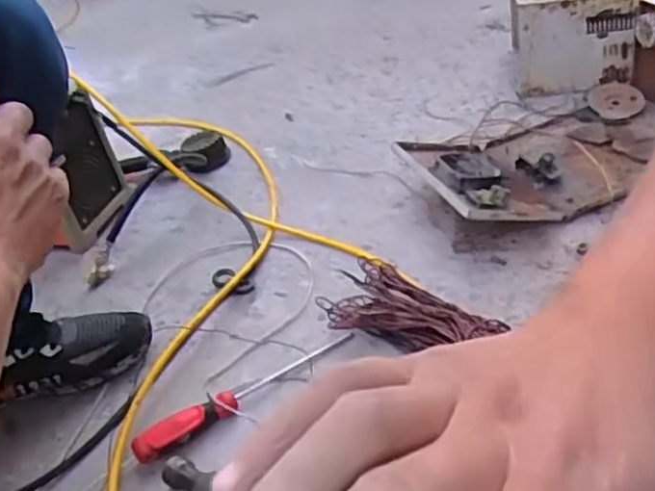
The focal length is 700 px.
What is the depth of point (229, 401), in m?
0.723
